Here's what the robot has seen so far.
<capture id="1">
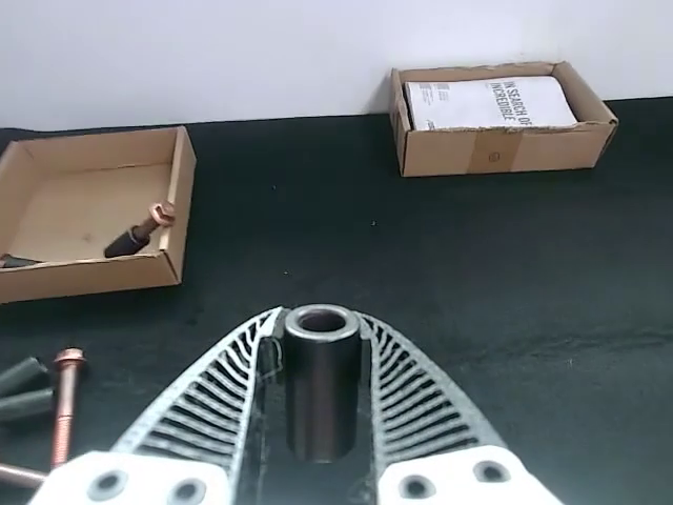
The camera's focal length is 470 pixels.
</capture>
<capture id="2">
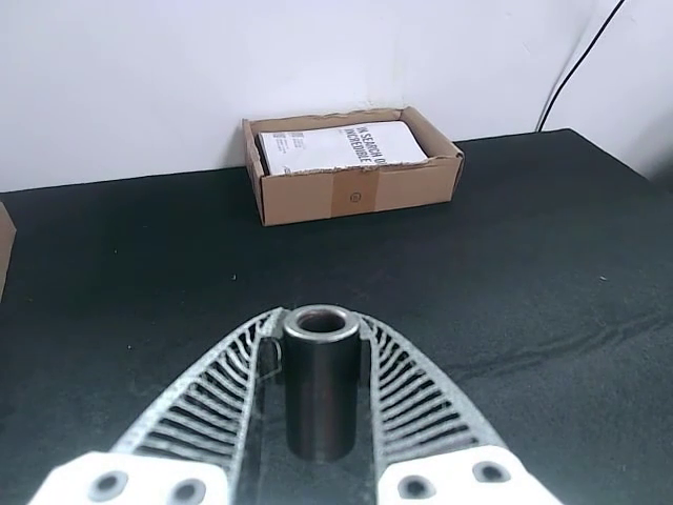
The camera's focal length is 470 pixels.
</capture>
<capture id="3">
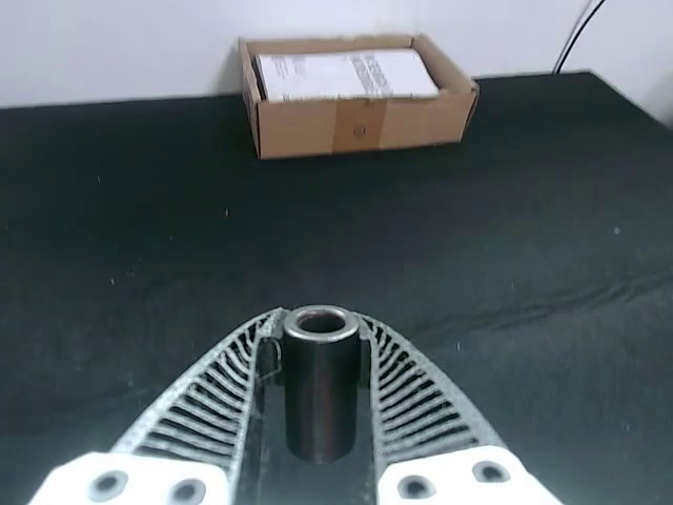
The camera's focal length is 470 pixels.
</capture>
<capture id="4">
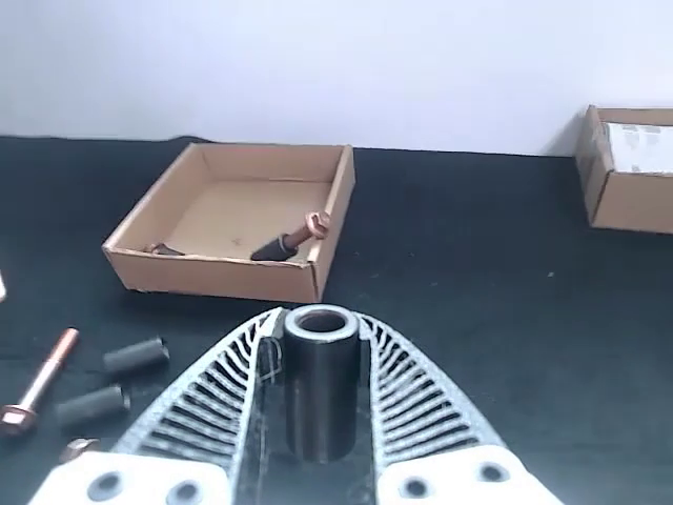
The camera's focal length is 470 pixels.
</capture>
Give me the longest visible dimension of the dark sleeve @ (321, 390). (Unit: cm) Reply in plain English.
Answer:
From one end to the other, the dark sleeve @ (321, 390) is roughly 4.2 centimeters.
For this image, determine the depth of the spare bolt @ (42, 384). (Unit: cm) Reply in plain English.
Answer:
From the lens, the spare bolt @ (42, 384) is about 28.0 centimeters away.
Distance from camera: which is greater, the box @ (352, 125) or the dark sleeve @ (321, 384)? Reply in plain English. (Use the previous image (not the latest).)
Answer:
Comparing how far the box @ (352, 125) and the dark sleeve @ (321, 384) are from the camera, the farther is the box.
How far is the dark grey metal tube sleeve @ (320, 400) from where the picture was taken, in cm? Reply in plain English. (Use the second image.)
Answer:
The distance from the camera to the dark grey metal tube sleeve @ (320, 400) comes out to 11.8 centimeters.
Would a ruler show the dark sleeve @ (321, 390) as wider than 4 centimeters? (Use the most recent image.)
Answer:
No
